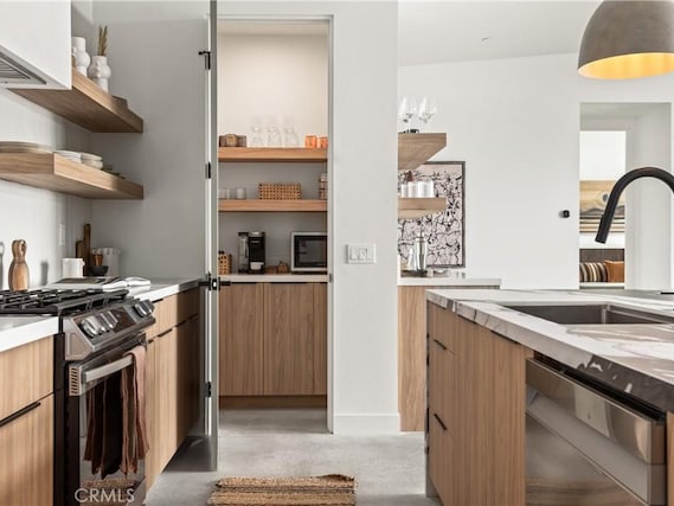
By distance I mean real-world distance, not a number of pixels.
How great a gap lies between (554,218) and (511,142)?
2.80 ft

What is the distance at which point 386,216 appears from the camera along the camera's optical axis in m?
3.87

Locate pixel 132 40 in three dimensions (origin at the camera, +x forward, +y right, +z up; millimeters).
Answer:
(3779, -1201, 1243)

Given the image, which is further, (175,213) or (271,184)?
(271,184)

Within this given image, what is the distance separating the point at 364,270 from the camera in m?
3.87

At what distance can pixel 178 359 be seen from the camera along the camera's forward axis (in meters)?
3.22

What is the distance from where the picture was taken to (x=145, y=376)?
2.37 metres

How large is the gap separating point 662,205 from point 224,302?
4.61 m

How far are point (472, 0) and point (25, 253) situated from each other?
3.56m

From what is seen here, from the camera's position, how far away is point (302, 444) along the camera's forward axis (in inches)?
143

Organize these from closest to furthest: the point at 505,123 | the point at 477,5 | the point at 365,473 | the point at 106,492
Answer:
the point at 106,492
the point at 365,473
the point at 477,5
the point at 505,123

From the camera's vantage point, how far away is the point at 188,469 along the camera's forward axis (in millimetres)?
3180

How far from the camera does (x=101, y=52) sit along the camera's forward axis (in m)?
3.58

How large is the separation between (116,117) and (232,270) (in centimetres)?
193

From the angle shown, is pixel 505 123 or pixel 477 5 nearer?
pixel 477 5

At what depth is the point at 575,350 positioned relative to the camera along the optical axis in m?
1.08

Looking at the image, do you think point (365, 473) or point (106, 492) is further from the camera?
point (365, 473)

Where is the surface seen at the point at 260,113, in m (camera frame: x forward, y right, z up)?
(5.17, -0.62, 1.12)

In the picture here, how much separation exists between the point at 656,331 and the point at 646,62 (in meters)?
1.85

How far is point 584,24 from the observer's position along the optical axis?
18.1ft

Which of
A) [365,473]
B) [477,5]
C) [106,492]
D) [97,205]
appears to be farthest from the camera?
[477,5]

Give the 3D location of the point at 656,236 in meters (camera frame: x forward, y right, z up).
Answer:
(6.58, 3.24, 0.17)

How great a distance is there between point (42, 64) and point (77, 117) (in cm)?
120
